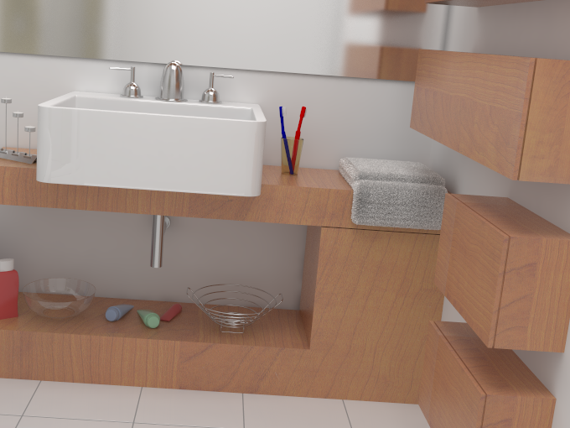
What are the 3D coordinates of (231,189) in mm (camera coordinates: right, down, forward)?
(-153, -71, 2126)

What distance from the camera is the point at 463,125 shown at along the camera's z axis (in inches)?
72.8

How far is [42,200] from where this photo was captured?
89.8 inches

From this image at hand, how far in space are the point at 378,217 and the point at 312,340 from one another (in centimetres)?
46

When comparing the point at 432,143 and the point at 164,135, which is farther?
the point at 432,143

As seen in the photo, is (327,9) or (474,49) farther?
(327,9)

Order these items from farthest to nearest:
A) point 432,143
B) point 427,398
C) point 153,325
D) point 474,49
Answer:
point 432,143
point 153,325
point 474,49
point 427,398

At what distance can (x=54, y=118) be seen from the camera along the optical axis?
204 centimetres

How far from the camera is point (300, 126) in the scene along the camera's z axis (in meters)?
2.52

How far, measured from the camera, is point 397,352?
8.17 feet

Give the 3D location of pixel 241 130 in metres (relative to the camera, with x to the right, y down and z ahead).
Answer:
(-0.12, -0.24, 2.09)

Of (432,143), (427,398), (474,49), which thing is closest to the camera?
(427,398)

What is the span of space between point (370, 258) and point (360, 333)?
254 millimetres

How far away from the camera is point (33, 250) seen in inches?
106

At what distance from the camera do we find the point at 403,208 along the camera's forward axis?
234 centimetres

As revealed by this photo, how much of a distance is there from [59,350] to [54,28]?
3.58 feet

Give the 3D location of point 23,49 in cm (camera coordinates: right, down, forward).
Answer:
(-90, -57, 250)

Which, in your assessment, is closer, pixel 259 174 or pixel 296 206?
pixel 259 174

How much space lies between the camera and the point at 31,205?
2282mm

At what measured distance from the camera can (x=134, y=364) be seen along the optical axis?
7.98 ft

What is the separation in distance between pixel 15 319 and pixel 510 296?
5.36ft

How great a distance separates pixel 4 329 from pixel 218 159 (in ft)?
3.07

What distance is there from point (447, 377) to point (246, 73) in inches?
49.7
